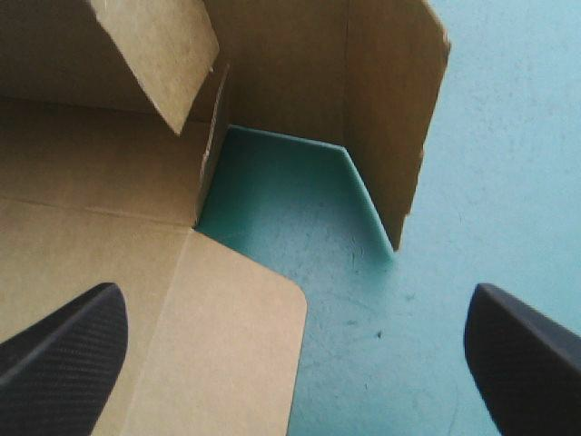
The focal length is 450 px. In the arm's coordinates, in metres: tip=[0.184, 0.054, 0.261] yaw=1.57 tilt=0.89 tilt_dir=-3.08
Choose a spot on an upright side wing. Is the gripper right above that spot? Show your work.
Upright side wing: at (390, 100)
Where the gripper would land: (306, 385)
Gap right in the picture: about 0.043 m
Gap up in the picture: about 0.120 m
Picture right, in the arm's axes = (cos(yaw), sin(yaw)) = (cos(1.57), sin(1.57)) = (0.001, 1.000)
Picture up, in the arm's axes = (-sin(yaw), cos(yaw)) = (-1.000, 0.001)
Move = gap right * picture right + gap up * picture up = 0.043 * (0.001, 1.000) + 0.120 * (-1.000, 0.001) = (-0.120, 0.043) m
Target = tip + move = (0.184, 0.054) + (-0.120, 0.043) = (0.064, 0.097) m
Length of the move = sqrt((-0.120)^2 + 0.043^2) = 0.127 m
Lined up (within 0.02 m)? 0.127 >= 0.02, so no
